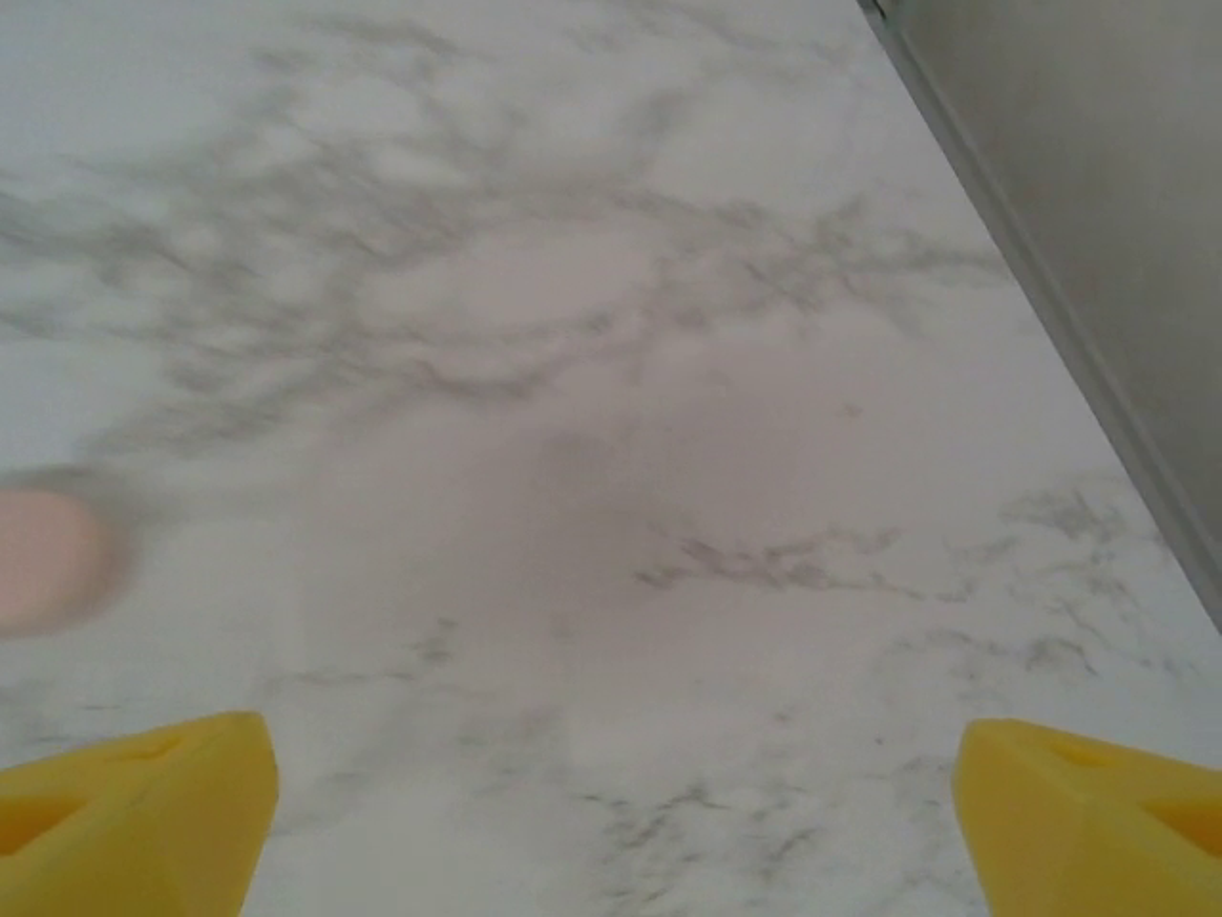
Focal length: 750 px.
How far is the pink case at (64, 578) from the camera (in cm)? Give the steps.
Real size ≈ 3.9 cm
Opposite edges: (64, 493), (64, 625)
Size in the image = 625 − 493 = 132 px
Distance = focal length × real size ÷ size in the image = 750 × 3.9 ÷ 132 = 22.2 cm
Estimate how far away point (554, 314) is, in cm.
29.8
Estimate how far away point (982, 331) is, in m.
0.322
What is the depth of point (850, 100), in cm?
38.2
